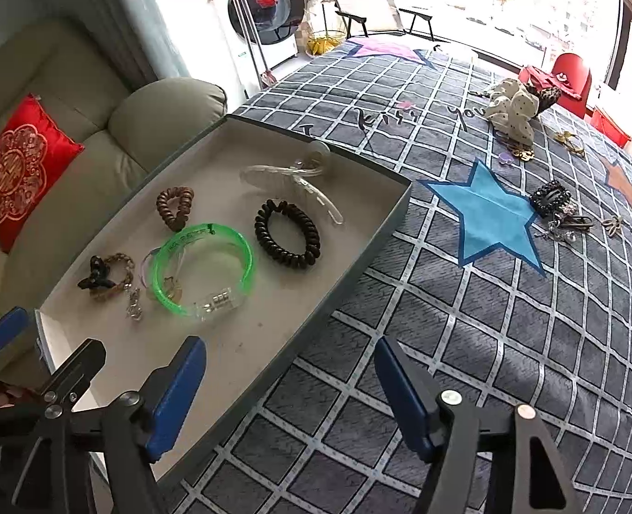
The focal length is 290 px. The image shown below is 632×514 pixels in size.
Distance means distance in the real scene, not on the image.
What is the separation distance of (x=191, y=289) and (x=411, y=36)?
6.021 feet

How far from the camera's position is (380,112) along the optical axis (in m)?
0.300

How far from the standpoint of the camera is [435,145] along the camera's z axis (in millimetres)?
264

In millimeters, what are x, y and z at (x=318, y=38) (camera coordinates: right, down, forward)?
(61, -1584, 1628)

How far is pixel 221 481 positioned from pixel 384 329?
0.147 metres

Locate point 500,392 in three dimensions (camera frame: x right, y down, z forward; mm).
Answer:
(126, 87, 146)

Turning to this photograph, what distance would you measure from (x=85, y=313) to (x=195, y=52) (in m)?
1.030

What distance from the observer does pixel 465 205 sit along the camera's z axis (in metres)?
0.224

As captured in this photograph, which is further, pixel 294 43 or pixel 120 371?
pixel 294 43

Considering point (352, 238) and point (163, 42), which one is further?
point (163, 42)

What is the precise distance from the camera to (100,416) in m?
0.058

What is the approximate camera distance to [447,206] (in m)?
0.224

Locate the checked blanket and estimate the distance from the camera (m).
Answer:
(482, 345), 0.163 m

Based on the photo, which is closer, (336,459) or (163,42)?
(336,459)

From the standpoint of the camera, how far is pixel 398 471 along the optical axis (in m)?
0.130

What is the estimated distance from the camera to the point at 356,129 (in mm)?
287

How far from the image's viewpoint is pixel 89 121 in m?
0.650

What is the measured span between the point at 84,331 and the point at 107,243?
0.291 ft
